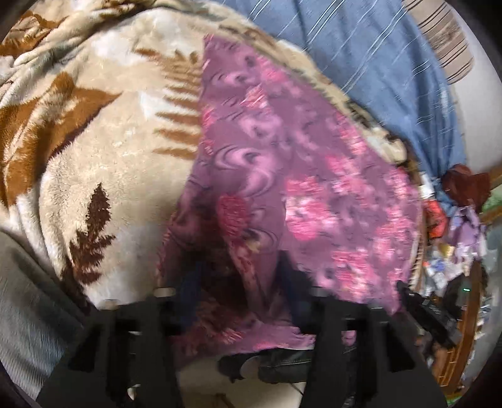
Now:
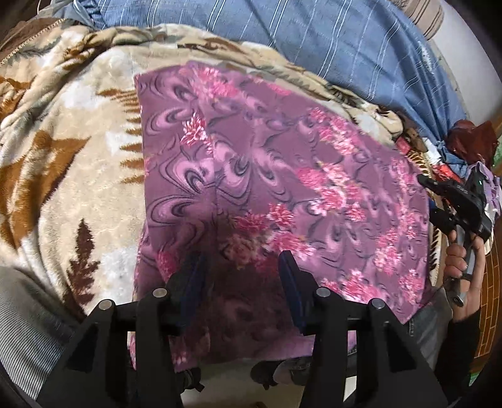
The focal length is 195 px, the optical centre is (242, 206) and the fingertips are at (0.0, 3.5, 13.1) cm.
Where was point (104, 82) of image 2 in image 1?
[144, 40]
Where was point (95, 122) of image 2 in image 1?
[129, 79]
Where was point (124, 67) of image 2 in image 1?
[167, 31]
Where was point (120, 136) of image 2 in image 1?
[156, 101]
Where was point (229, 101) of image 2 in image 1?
[280, 85]
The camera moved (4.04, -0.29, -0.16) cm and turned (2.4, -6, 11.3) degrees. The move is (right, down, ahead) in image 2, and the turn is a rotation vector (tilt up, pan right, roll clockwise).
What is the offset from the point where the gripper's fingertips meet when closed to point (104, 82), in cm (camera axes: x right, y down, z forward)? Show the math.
Match in image 1: (144, 40)
Lens distortion: too large to triangulate
Depth ≈ 15.1 cm
Right of the camera ≈ -16.3 cm
Down from the camera ≈ -14.7 cm
From the fingertips = (right, down, depth) - fingertips = (-16.3, -14.7, 15.1) - (0.0, 3.5, 13.1) = (-16.3, -18.2, 2.0) cm
Between the fingers? no
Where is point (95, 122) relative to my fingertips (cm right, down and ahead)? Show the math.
Match in image 1: (129, 79)
Lens distortion: too large to triangulate
Depth ≈ 14.0 cm
Right of the camera ≈ -14.7 cm
Down from the camera ≈ -8.4 cm
From the fingertips = (right, down, depth) - fingertips = (-14.7, -8.4, 14.0) - (0.0, 3.5, 13.1) = (-14.7, -11.9, 0.9) cm
Between the fingers? no
